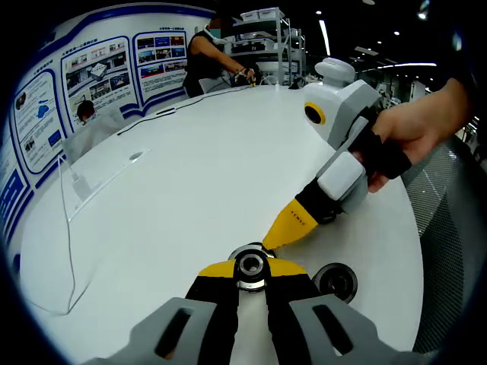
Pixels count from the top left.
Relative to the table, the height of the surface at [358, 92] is 14 centimeters.
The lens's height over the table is 15 centimeters.
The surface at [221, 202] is 0 centimeters above the table.
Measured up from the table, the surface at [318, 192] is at 7 centimeters.
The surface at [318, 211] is 6 centimeters above the table.
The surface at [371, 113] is 13 centimeters above the table.
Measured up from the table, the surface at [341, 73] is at 15 centimeters.
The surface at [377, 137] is 11 centimeters above the table.
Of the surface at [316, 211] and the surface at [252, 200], the surface at [252, 200] is lower.
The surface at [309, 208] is 6 centimeters above the table.
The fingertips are 3 centimeters off the table.
